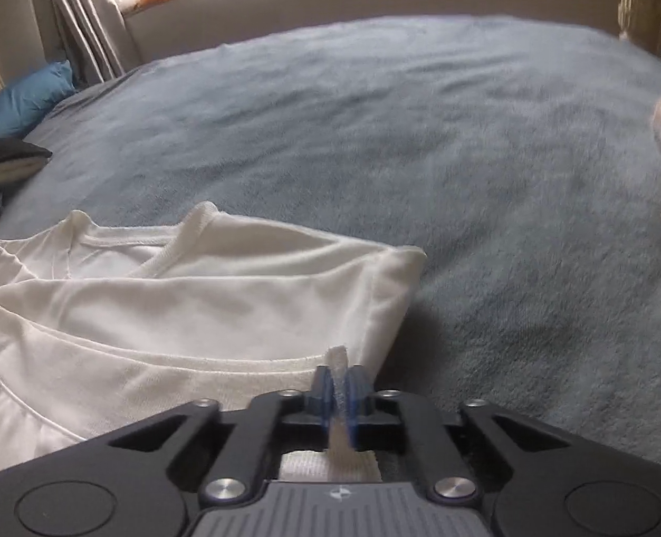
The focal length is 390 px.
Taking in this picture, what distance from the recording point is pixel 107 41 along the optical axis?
122.5 cm

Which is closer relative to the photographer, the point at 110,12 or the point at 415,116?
the point at 415,116

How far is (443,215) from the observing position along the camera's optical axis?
256 mm

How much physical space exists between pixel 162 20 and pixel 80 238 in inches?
58.12

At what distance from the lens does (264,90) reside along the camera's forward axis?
1.557 ft

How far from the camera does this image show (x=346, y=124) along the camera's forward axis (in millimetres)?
370

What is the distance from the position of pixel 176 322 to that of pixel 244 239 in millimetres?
72

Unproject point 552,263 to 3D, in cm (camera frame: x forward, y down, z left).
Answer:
(21.2, -0.4, -13.5)

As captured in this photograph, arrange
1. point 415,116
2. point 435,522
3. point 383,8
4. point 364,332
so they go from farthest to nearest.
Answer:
point 383,8, point 415,116, point 364,332, point 435,522

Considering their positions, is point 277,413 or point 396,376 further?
point 396,376

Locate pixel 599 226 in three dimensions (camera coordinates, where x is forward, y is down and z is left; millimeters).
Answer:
(224, -31, -185)

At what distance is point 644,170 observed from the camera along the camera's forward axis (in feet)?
0.831

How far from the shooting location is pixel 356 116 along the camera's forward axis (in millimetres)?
376

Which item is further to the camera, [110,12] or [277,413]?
[110,12]

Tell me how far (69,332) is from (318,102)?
0.340 m

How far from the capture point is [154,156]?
0.415 m

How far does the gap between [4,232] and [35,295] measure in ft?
0.818

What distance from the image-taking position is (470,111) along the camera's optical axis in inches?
13.80

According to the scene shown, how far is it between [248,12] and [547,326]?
153.0 cm

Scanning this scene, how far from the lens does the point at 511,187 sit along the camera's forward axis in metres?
0.264

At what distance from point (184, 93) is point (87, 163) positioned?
194 millimetres

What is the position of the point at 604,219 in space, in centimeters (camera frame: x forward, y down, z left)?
(22.7, -3.6, -19.3)

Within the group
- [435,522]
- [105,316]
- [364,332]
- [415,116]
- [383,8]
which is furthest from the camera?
[383,8]
